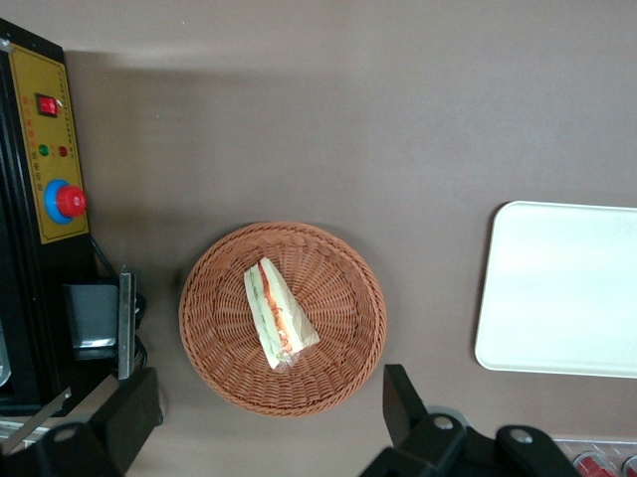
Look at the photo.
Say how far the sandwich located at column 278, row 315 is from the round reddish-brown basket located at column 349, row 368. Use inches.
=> 6.2 inches
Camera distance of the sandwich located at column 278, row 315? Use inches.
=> 19.6 inches
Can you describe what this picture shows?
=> A wrapped sandwich lies in a round woven basket on a grey surface, with a white tray to the right, a black machine with a yellow control panel to the left, and black gripper fingers along the bottom edge.
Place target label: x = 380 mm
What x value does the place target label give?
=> The place target label gives an x value of 380 mm.
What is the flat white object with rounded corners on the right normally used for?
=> It looks like a tray, which is normally used for carrying or serving food and other items.
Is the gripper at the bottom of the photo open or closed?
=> The gripper is open, with a wide gap between its two black fingers.
